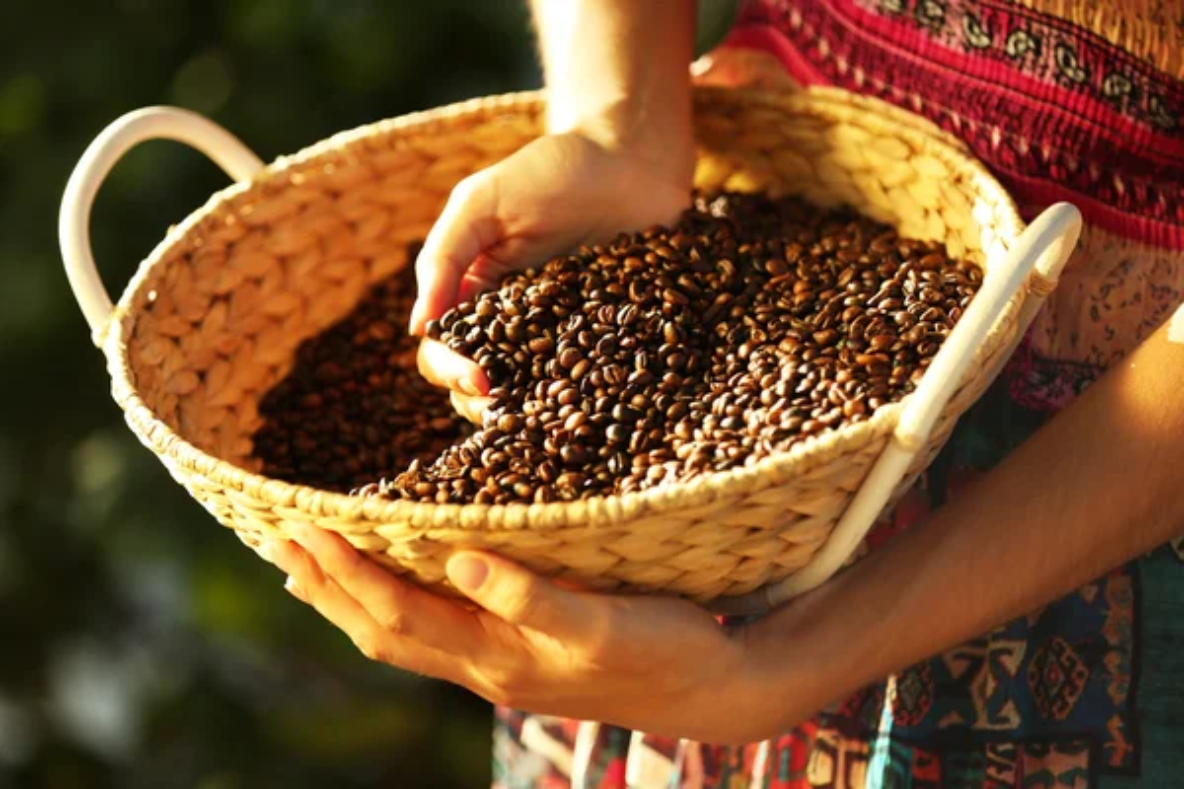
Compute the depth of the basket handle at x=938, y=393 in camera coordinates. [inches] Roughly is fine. That's 27 in.
